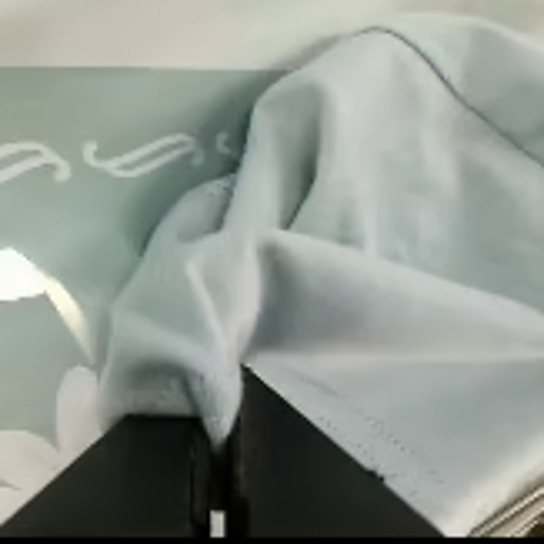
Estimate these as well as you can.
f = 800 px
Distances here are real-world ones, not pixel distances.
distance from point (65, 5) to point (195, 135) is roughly 1.9 in
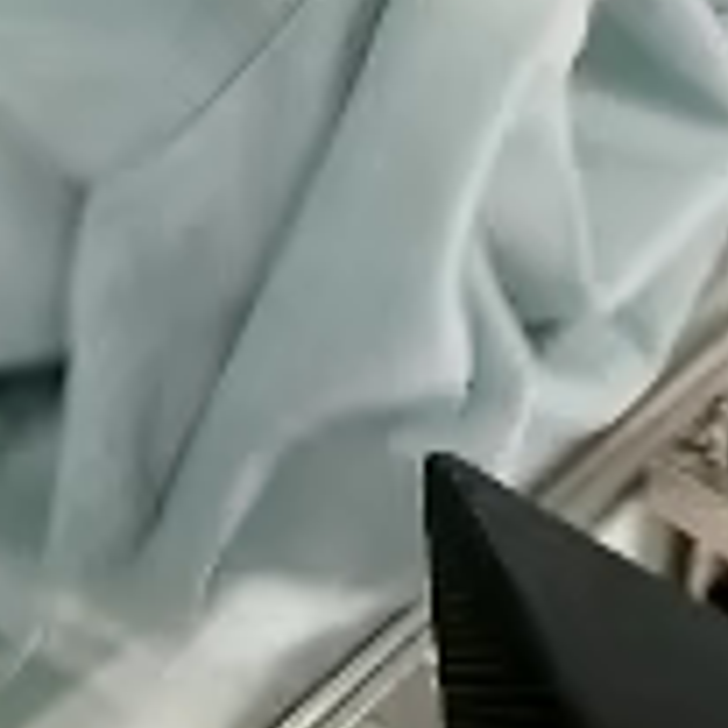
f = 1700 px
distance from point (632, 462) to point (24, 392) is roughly 11.4 in
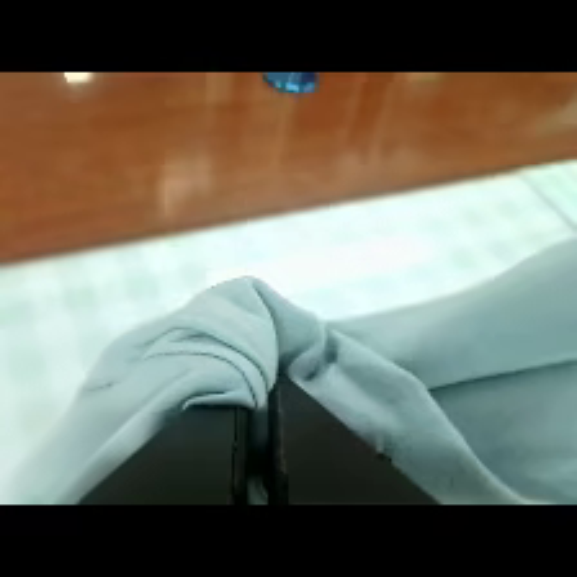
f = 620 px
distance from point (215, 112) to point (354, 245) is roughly 13.7 in
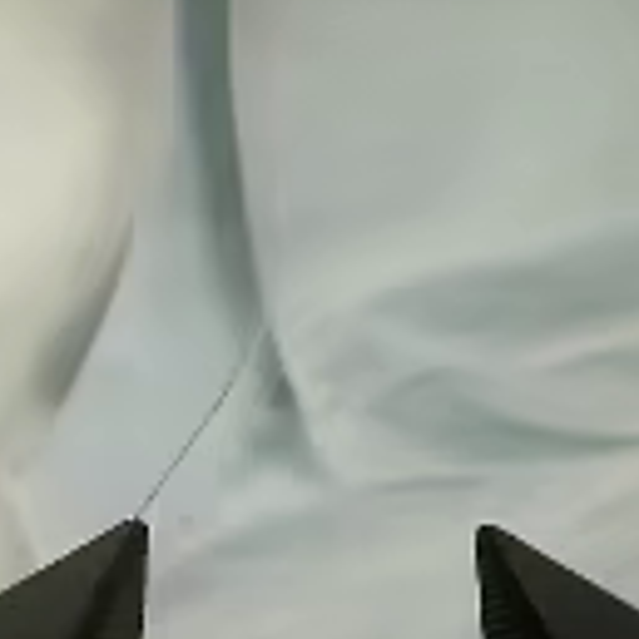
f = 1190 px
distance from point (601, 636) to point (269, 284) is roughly 4.7 in
